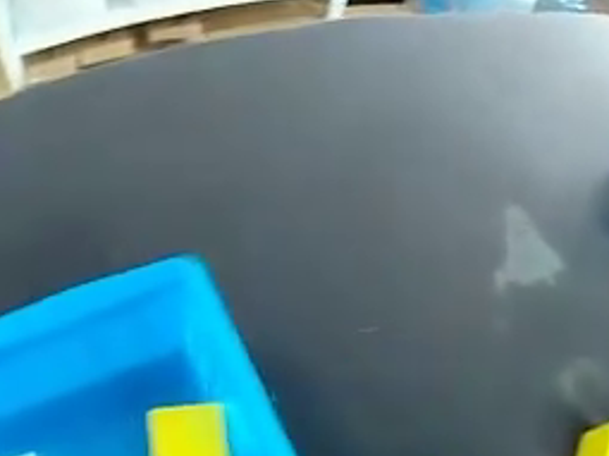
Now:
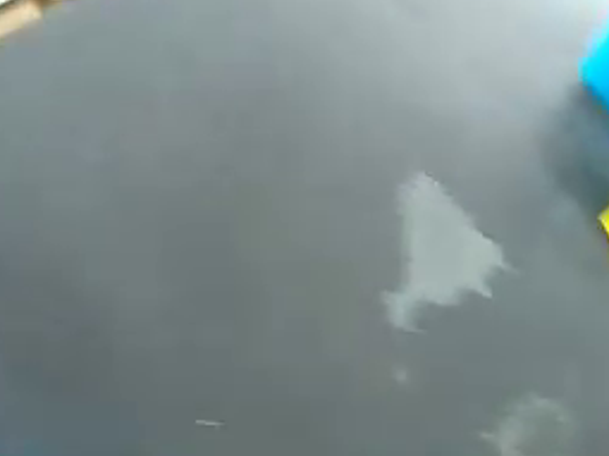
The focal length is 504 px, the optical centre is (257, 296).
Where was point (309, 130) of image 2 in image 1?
[439, 158]
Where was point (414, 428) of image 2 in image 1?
[505, 360]
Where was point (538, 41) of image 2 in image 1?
[593, 130]
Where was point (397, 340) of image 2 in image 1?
[495, 300]
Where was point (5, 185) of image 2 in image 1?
[215, 143]
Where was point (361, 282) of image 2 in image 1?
[473, 259]
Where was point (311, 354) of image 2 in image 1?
[439, 297]
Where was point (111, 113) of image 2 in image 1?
[300, 115]
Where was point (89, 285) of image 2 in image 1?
[284, 223]
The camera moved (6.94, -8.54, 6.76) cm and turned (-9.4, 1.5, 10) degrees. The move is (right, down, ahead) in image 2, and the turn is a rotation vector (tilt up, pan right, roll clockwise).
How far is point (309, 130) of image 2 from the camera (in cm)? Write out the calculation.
Match in image 1: (439, 158)
Lens distortion: too large to triangulate
Depth ≈ 23.8 cm
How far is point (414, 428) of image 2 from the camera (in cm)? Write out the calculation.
Match in image 1: (505, 360)
Lens distortion: too large to triangulate
Depth ≈ 19.6 cm
